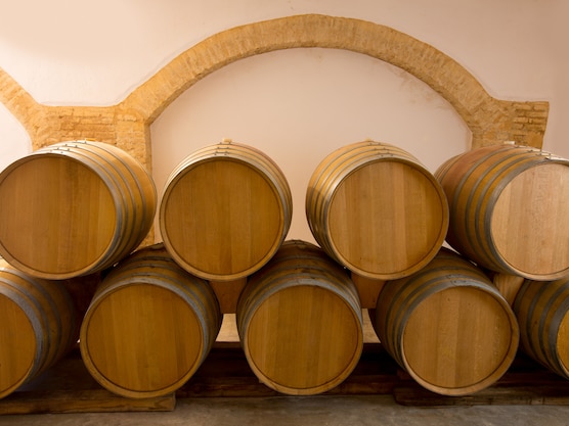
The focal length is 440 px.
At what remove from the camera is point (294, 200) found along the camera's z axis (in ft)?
16.0

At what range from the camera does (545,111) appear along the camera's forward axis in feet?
15.5

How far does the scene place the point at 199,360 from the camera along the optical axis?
226cm

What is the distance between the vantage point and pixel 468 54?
4.67 metres

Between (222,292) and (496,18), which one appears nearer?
(222,292)

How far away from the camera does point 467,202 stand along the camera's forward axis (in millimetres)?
2298

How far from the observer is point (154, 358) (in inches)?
89.2

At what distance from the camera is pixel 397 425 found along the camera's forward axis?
2250mm

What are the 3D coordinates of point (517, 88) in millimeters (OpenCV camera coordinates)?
(2490, -1335, 4721)

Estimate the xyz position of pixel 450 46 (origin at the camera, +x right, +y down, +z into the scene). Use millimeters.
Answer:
(1751, -1756, 4652)

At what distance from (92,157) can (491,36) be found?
4.29 m

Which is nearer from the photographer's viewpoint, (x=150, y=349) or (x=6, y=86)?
(x=150, y=349)

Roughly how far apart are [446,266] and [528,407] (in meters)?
0.91

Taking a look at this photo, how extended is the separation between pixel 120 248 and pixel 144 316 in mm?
373

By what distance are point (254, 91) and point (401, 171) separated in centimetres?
291

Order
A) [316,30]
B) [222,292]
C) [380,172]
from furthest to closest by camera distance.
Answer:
[316,30] > [222,292] > [380,172]

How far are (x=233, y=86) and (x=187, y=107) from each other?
54 centimetres

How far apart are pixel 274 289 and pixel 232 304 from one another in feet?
1.76

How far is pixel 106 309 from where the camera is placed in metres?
2.21

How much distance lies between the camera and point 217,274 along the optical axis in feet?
7.36

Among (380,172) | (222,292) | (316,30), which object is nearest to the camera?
(380,172)

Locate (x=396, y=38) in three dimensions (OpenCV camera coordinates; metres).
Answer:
(1.16, -1.81, 4.57)
